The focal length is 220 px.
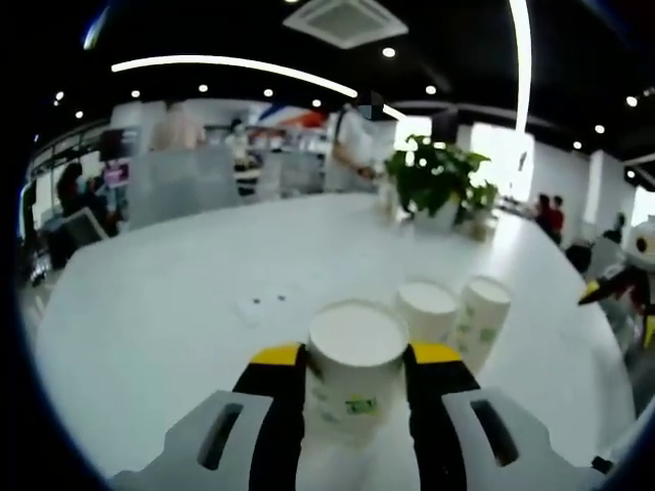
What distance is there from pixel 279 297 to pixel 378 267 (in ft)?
0.602

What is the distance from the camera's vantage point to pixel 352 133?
126.7 centimetres

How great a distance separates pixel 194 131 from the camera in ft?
4.605

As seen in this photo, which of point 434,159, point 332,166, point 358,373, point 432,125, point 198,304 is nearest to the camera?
point 358,373

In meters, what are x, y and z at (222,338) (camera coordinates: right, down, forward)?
(-0.137, 0.093, 0.193)

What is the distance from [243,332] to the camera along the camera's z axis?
0.208 m

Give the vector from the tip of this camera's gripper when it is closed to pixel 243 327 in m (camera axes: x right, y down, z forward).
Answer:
(-0.118, 0.035, 0.091)

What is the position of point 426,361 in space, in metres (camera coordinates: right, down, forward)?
(0.035, 0.050, 0.085)

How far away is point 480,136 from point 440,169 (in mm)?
4980

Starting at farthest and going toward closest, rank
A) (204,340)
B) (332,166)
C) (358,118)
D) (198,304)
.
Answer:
(332,166) → (358,118) → (198,304) → (204,340)

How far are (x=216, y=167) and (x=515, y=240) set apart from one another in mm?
1194

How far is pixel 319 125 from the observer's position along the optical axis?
194.54 inches

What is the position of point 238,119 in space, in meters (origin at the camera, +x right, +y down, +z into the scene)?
(-2.323, -2.791, 3.529)

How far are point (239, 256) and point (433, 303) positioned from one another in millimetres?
351

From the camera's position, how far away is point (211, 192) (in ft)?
2.171

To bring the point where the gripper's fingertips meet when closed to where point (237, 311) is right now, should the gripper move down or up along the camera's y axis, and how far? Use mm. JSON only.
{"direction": "down", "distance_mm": 24}

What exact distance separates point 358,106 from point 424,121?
13.983ft

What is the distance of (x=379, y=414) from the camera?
0.337 ft

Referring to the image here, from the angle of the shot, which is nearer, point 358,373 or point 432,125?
point 358,373

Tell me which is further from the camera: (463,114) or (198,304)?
(463,114)

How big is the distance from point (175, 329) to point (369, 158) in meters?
1.443

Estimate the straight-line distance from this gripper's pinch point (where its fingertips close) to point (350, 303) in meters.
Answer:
0.020

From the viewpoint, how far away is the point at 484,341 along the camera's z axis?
163 millimetres

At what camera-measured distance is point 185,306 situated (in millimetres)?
223

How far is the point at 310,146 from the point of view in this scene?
483.3 centimetres

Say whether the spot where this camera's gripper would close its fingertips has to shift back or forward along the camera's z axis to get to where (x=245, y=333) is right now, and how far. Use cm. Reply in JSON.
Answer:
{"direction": "forward", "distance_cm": 8.3}

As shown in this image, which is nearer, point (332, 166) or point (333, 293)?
point (333, 293)
